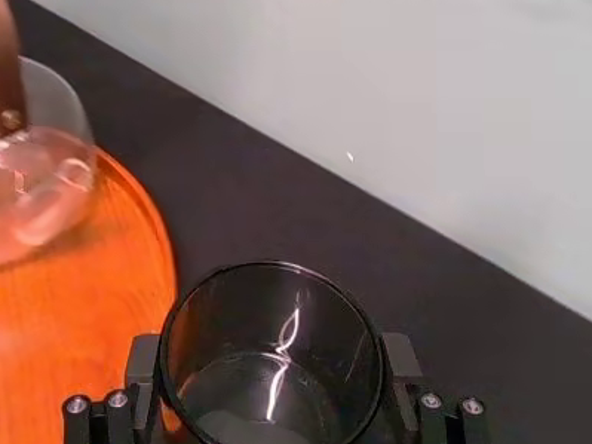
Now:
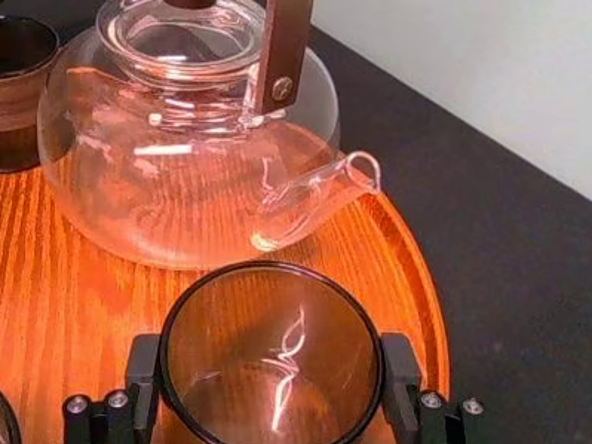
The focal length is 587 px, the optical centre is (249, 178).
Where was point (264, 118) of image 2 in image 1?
[6, 142]
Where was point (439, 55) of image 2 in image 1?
[199, 58]
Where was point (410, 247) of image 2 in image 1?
[161, 222]
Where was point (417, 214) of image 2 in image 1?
[177, 195]
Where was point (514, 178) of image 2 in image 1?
[259, 154]
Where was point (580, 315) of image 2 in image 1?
[295, 252]
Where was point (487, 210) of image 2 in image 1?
[234, 182]
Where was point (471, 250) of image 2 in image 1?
[217, 217]
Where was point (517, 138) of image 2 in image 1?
[264, 120]
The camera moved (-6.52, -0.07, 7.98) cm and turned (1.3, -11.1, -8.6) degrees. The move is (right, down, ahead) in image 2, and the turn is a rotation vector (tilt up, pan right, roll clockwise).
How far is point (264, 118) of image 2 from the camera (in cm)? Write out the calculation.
In image 1: (6, 142)
Lens distortion: small
Without the rotation = (6, 142) rotated by (-1.3, 11.1, 8.6) degrees = (137, 131)
Shift in x = 137 - 264 = -127 px
Pixels from centre = 137 - 249 = -112 px
Depth = (focal length * move right - pixels from centre * move ahead) / shift = (587 * (-6.52) - (-112) * 7.98) / (-127) = (-3827.24 - (-893.76)) / (-127) = -2933.48 / (-127) = 23.1 cm
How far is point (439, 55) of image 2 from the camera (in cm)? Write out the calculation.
In image 1: (199, 58)
Lens distortion: small
Without the rotation = (199, 58) rotated by (-1.3, 11.1, 8.6) degrees = (330, 74)
Shift in x = 330 - 439 = -109 px
Pixels from centre = 330 - 249 = 81 px
Depth = (focal length * move right - pixels from centre * move ahead) / shift = (587 * (-6.52) - 81 * 7.98) / (-109) = (-3827.24 - 646.38) / (-109) = -4473.62 / (-109) = 41.0 cm
